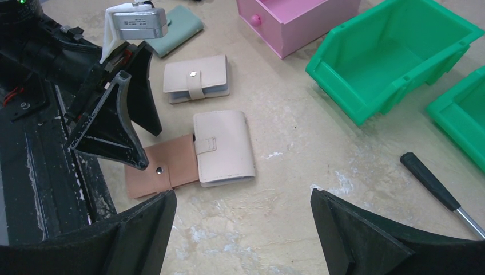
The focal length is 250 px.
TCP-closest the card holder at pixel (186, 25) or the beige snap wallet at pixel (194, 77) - The beige snap wallet
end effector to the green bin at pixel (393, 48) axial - 315 mm
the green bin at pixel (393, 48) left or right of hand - Right
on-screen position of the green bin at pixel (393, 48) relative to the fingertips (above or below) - Above
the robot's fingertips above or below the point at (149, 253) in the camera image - Above
